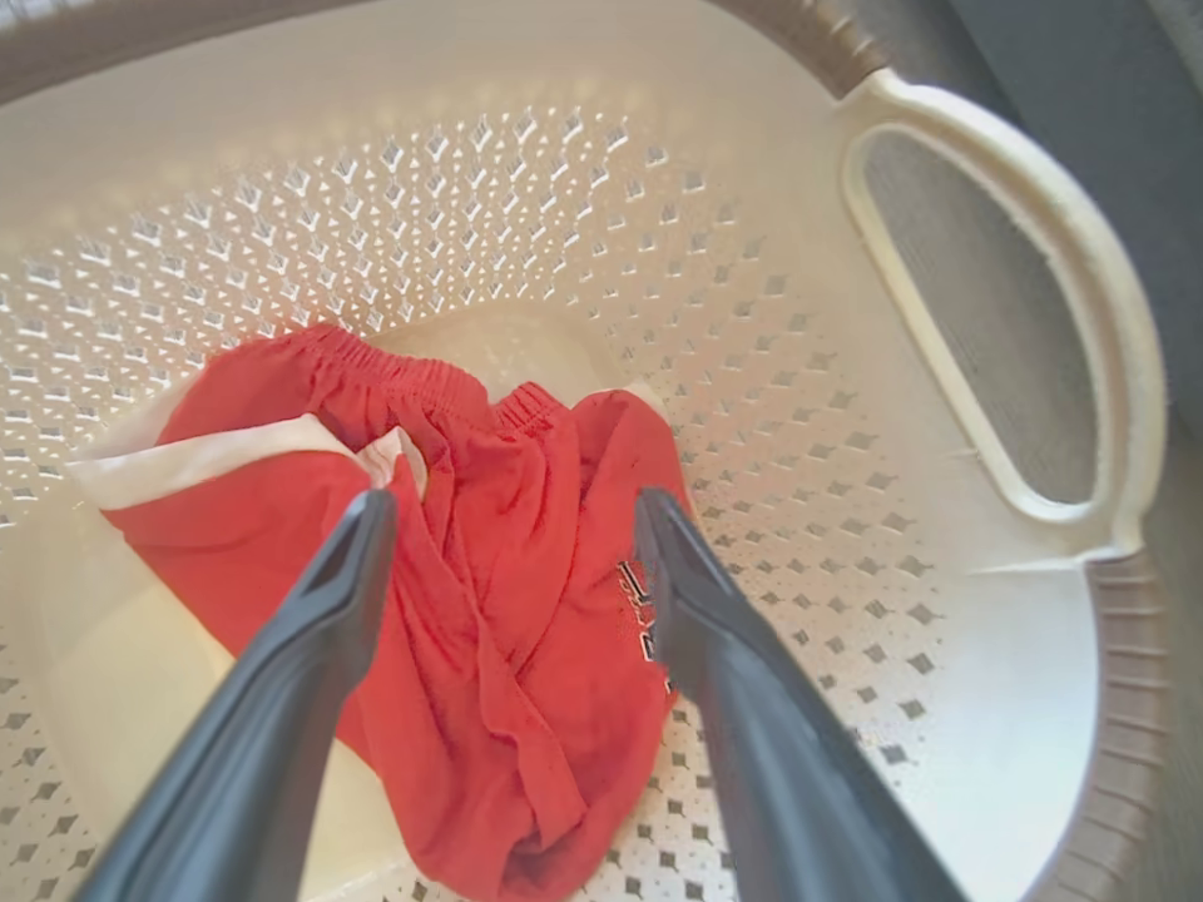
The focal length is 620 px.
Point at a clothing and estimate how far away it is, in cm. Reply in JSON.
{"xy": [505, 709], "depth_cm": 18.1}
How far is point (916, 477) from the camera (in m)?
0.148
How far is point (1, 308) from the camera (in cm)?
13.6
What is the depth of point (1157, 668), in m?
0.114
